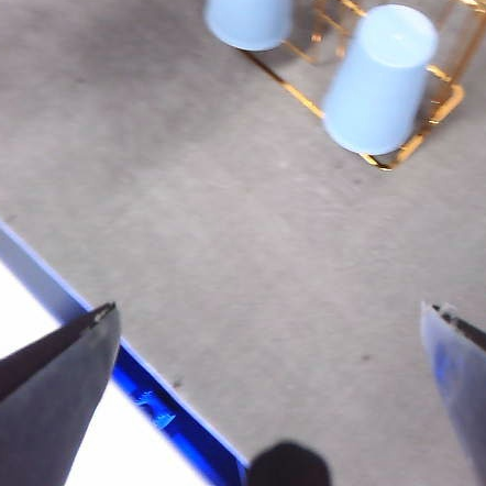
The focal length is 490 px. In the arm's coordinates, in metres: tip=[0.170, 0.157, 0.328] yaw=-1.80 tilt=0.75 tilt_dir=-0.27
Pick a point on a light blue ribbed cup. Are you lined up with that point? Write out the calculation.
Light blue ribbed cup: at (376, 90)
Going straight down, the gripper lands at: (262, 396)
Error right in the picture ≈ 0.079 m
Error up in the picture ≈ 0.212 m
Picture right, in the arm's axes = (cos(yaw), sin(yaw)) = (cos(-1.80), sin(-1.80)) = (-0.227, -0.974)
Picture up, in the arm's axes = (-sin(yaw), cos(yaw)) = (0.974, -0.227)
Move = error right × picture right + error up × picture up = 0.079 × (-0.227, -0.974) + 0.212 × (0.974, -0.227) = (0.189, -0.125) m
New position = tip + move = (0.170, 0.157) + (0.189, -0.125) = (0.359, 0.032) m
Length of the move = √(0.189² + (-0.125)²) = 0.227 m
Lined up (within 0.02 m)? 0.227 ≥ 0.02, so no
